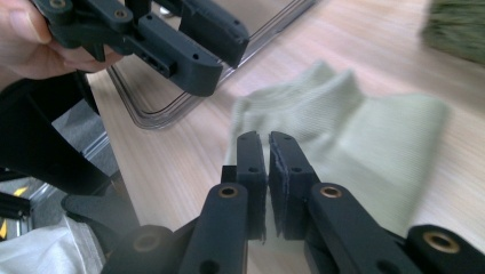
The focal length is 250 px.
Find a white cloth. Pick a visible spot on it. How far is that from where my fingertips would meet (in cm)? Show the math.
Where the fingertips would meet: at (261, 150), depth ≈ 11.2 cm
White cloth: at (367, 137), depth ≈ 9.9 cm
Forward = object depth − fingertip depth = 9.9 − 11.2 = -1.3 cm
Right of the fingertips ≈ 4.1 cm
Down from the fingertips ≈ -0.6 cm
Straight-line distance = √(forward² + right² + down²) = √((-1.3)² + 4.1² + (-0.6)²) = 4.3 cm
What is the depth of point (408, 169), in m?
0.088
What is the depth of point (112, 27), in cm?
10.2
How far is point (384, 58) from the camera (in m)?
0.150
